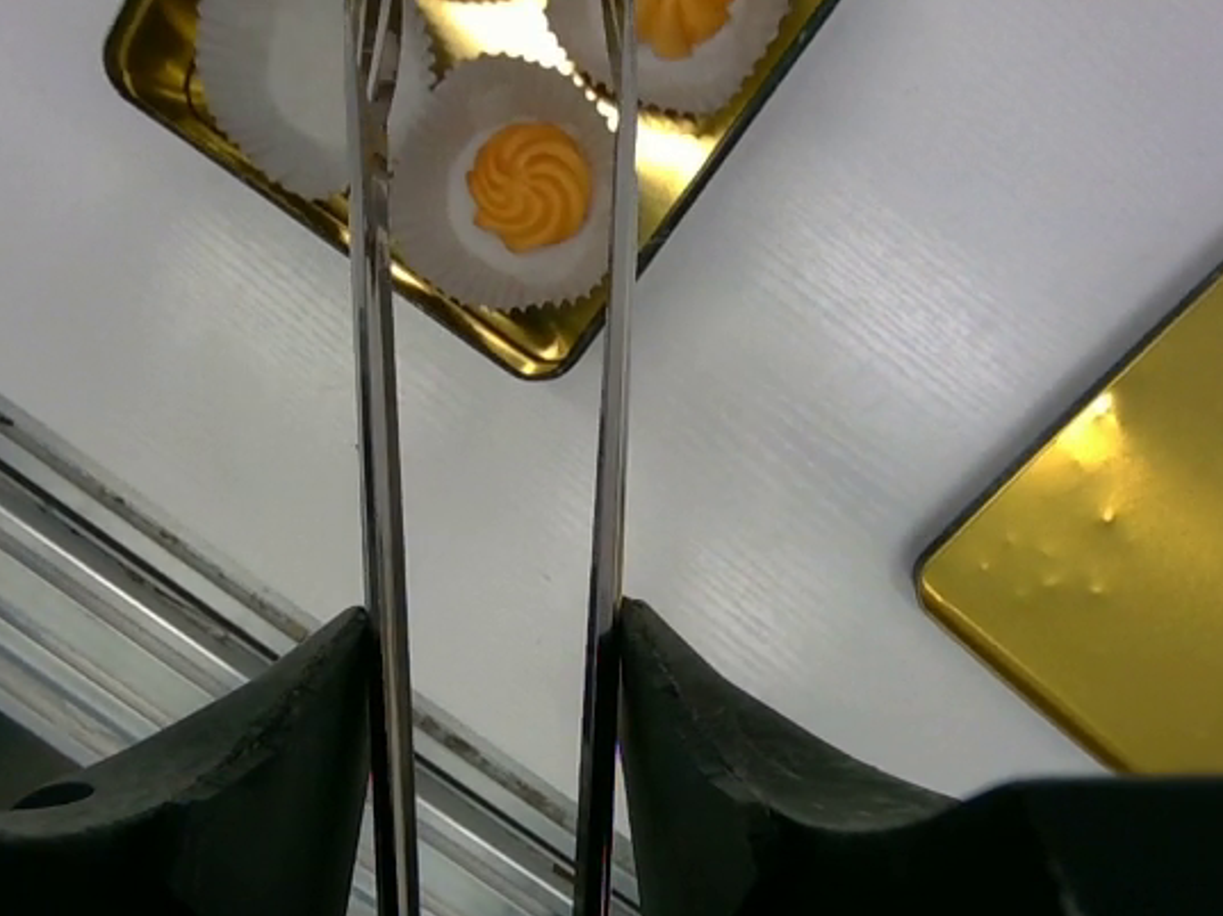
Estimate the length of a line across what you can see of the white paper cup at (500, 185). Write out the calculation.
Actual size: about 7.4 cm
Opposite edges: (496, 305), (506, 57)
Size in pixels = sqrt((506 - 496)^2 + (305 - 57)^2) = 248 px
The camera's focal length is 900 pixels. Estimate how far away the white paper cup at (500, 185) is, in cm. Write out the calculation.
Depth = focal length * actual size / size in pixels = 900 * 7.4 / 248 = 26.9 cm
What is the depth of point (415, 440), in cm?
34.1
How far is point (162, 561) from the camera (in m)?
0.373
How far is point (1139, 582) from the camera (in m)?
0.313
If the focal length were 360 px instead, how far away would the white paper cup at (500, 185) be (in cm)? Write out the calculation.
Depth = focal length * actual size / size in pixels = 360 * 7.4 / 248 = 10.7 cm
